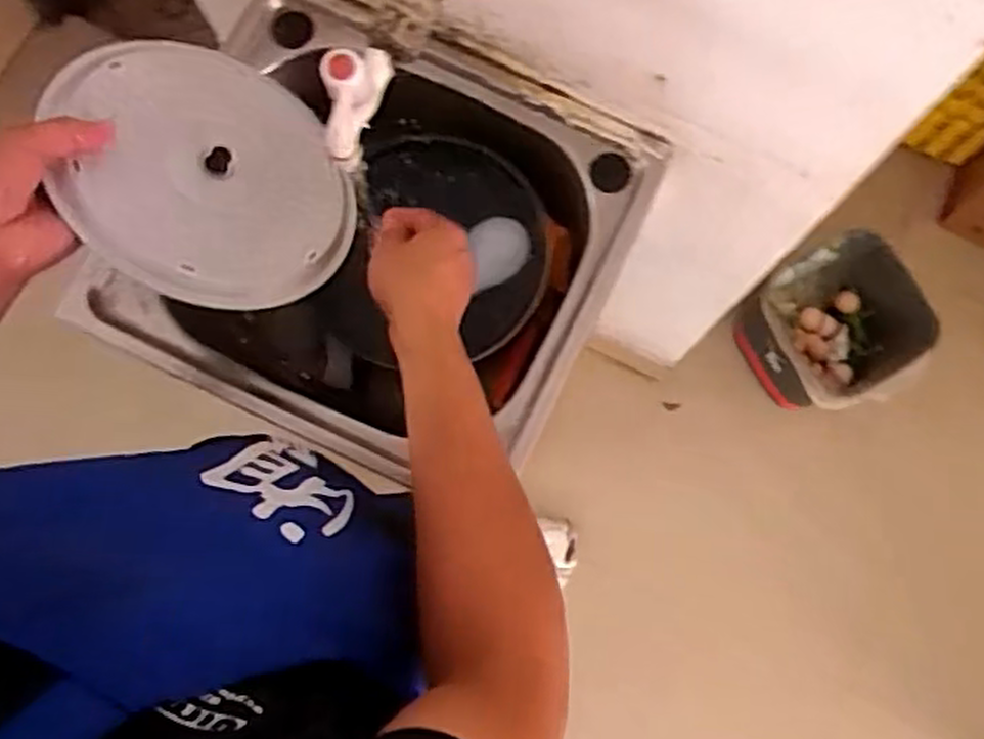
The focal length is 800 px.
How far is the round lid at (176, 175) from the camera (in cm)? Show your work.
Edges: (43, 187), (352, 187)
True span ≈ 22.3 cm
Span in the image = 352 − 43 = 309 px
Depth = focal length × true span / span in the image = 800 × 22.3 / 309 = 57.7 cm
